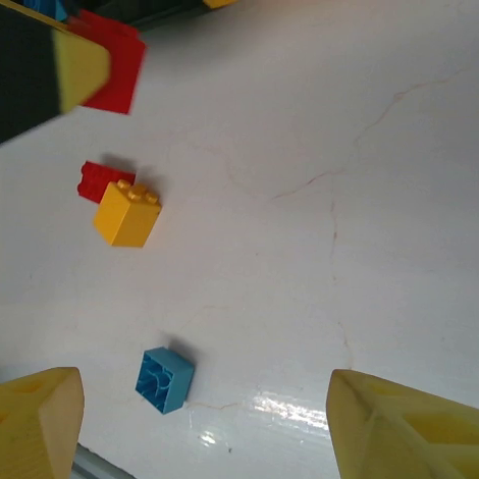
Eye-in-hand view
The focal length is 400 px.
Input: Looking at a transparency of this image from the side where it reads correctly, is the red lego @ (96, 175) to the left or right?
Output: left
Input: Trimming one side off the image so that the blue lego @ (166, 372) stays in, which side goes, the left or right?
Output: right
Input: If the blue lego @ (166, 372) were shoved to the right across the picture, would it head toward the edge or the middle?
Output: the middle
